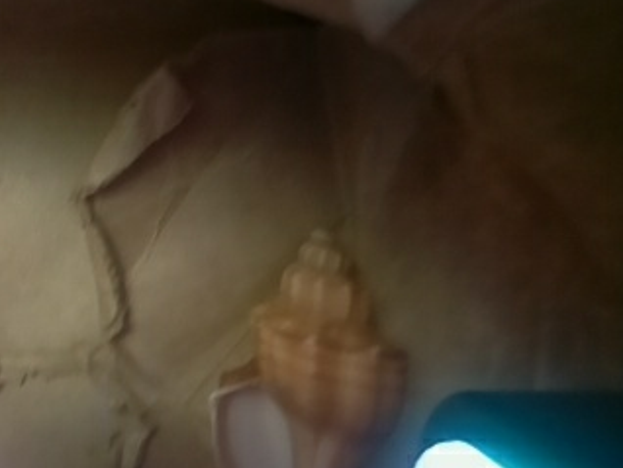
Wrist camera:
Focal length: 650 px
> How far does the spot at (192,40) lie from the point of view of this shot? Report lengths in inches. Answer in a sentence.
In this image, the depth of the spot at (192,40) is roughly 5.5in.
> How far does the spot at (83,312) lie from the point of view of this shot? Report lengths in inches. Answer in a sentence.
In this image, the depth of the spot at (83,312) is roughly 5.2in.
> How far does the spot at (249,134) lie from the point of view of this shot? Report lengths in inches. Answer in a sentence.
In this image, the depth of the spot at (249,134) is roughly 5.3in.
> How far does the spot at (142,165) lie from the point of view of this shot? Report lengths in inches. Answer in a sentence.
In this image, the depth of the spot at (142,165) is roughly 5.1in.
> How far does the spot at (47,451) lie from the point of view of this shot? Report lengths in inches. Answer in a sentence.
In this image, the depth of the spot at (47,451) is roughly 5.1in.
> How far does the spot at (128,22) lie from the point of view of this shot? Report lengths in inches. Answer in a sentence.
In this image, the depth of the spot at (128,22) is roughly 5.4in.
